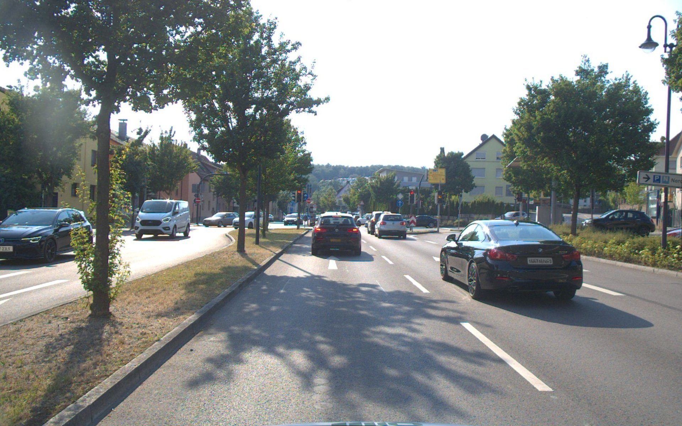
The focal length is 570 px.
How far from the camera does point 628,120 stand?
939 inches

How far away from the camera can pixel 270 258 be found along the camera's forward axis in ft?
55.4

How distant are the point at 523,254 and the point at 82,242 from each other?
6482 millimetres

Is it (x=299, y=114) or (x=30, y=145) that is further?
(x=30, y=145)

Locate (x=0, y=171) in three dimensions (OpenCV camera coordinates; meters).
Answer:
(-21.83, -2.27, 36.18)

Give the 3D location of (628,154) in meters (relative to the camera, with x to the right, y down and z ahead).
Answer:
(11.54, -2.14, 23.45)

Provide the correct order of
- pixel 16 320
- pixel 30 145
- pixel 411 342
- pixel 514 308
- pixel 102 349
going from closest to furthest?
pixel 102 349, pixel 411 342, pixel 16 320, pixel 514 308, pixel 30 145

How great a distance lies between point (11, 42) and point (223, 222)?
5249 cm

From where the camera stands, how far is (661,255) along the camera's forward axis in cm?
1577

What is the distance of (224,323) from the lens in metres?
7.81

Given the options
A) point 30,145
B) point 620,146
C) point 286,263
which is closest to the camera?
point 286,263

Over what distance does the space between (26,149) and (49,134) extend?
1.39 metres

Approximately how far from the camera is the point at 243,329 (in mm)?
7484

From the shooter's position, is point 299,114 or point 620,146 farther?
point 620,146

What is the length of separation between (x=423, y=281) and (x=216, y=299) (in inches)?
209

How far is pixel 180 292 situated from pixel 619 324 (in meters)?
6.82

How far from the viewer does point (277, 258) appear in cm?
1816

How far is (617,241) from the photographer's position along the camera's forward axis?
19157 millimetres

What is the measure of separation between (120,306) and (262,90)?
1083cm

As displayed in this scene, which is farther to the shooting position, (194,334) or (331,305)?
(331,305)

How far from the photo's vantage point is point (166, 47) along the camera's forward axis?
6655 millimetres

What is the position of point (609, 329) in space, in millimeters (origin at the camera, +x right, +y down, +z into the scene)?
(3503, 1533, 7653)

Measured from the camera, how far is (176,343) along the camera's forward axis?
6.19m
